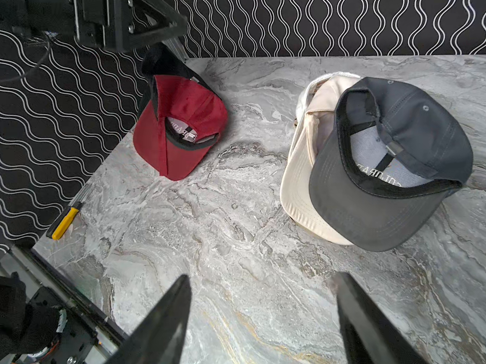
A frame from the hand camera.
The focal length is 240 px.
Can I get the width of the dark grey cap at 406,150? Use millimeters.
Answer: 233
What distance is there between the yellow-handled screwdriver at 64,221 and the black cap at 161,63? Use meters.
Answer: 0.434
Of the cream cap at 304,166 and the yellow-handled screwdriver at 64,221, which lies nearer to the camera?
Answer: cream cap
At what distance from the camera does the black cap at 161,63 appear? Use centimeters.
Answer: 63.3
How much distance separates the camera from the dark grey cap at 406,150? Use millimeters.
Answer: 367
